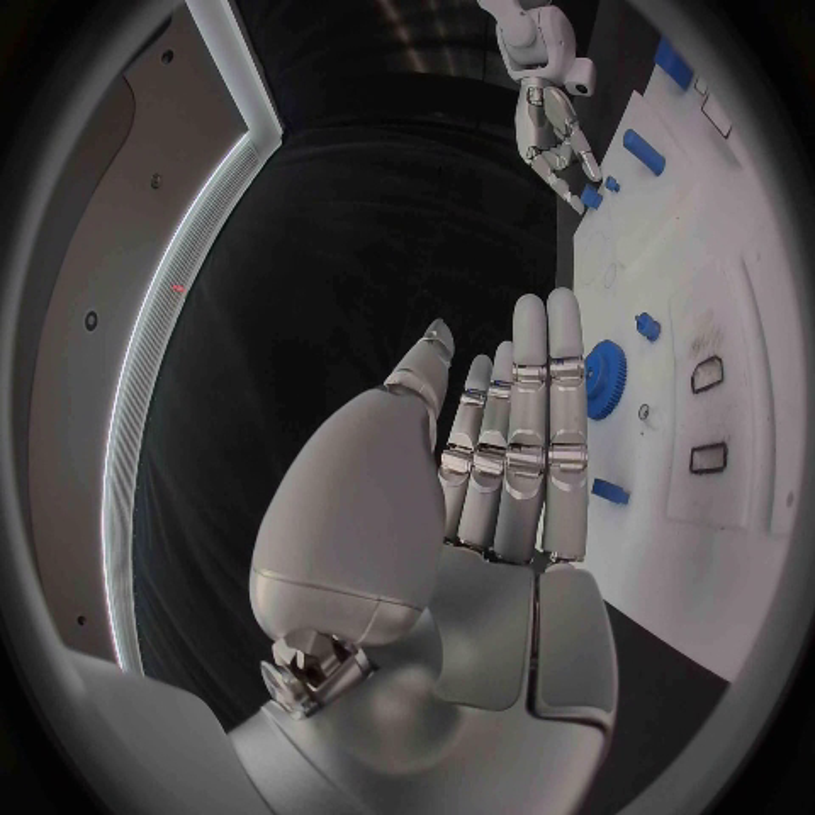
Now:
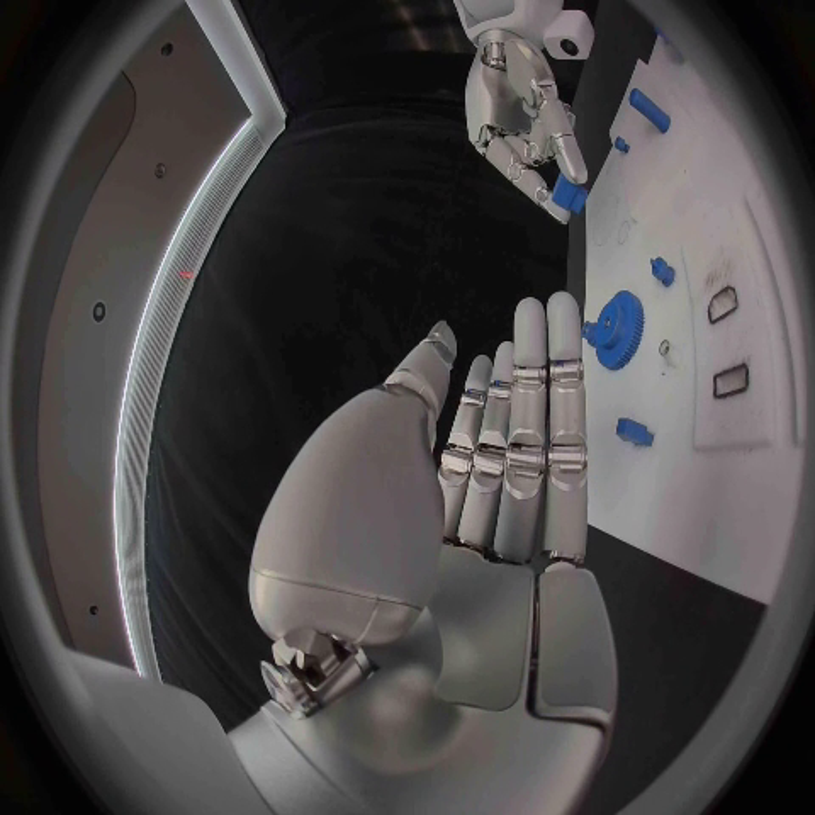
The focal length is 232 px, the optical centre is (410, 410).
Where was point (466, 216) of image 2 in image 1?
[456, 243]
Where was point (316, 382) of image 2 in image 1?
[303, 405]
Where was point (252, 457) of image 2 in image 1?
[238, 475]
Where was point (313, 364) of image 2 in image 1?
[300, 386]
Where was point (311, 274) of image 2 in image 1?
[302, 294]
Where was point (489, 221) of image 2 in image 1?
[480, 248]
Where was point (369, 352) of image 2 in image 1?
[356, 377]
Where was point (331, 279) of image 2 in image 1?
[321, 301]
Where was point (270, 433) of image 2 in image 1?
[257, 453]
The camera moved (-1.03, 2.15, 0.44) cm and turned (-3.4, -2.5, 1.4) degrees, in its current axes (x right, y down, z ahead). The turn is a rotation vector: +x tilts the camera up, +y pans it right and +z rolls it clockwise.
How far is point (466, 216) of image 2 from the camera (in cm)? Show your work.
Match in image 1: (456, 243)
Lens distortion: too large to triangulate
Depth ≈ 64.5 cm
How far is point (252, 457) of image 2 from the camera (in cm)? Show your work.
Match in image 1: (238, 475)
Lens distortion: too large to triangulate
Depth ≈ 62.6 cm
